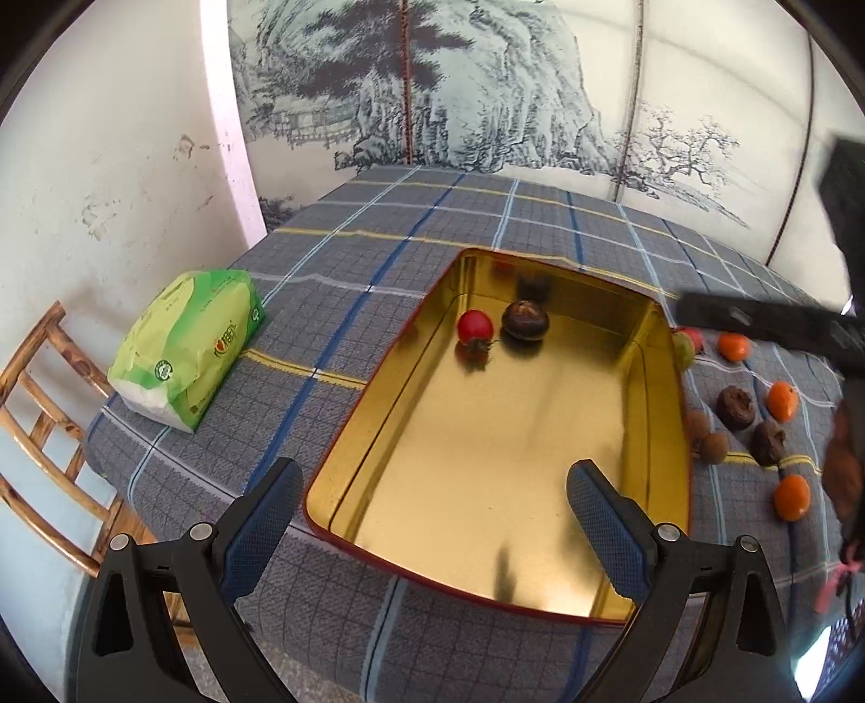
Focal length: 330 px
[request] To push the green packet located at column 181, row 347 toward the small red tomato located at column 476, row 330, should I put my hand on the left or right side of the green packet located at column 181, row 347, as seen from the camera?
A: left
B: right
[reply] A
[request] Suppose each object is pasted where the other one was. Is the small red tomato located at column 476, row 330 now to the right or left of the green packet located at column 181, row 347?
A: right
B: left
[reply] B
